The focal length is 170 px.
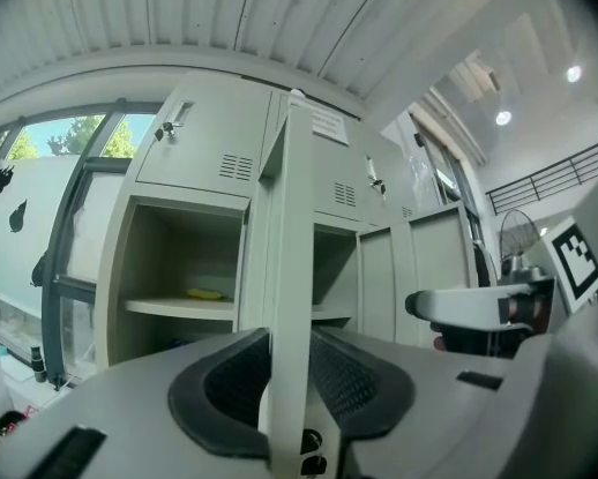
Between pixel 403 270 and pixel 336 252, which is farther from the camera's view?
pixel 336 252

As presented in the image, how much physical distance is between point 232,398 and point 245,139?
18.65 inches

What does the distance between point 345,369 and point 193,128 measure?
511 mm

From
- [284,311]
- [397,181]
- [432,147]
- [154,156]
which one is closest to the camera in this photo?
[284,311]

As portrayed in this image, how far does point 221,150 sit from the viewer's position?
1.170 feet

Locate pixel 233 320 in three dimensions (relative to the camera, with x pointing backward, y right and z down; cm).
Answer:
(-28.6, -11.8, 14.7)

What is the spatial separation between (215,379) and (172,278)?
0.642 meters

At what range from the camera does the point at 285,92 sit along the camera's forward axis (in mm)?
496

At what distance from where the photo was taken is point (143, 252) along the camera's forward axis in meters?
0.335

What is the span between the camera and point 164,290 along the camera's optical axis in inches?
20.05

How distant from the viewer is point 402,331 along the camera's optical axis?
11.98 inches

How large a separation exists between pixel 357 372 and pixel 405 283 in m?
0.317

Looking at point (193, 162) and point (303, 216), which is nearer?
point (303, 216)

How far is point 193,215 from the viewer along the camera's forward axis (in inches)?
14.59

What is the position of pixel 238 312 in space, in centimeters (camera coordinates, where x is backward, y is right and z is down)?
(-29.0, -10.9, 13.2)

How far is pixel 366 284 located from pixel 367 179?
329 mm

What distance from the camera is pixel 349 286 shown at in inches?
18.95

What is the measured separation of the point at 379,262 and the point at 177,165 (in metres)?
0.505

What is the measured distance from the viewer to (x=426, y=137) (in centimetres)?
326.0

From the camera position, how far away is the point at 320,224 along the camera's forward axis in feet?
1.365

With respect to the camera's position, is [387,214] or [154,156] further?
[387,214]

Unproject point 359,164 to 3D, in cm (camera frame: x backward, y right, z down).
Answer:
(-53.5, 19.8, -24.5)

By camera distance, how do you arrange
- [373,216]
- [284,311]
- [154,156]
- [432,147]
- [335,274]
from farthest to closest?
[432,147] > [335,274] > [373,216] > [154,156] > [284,311]
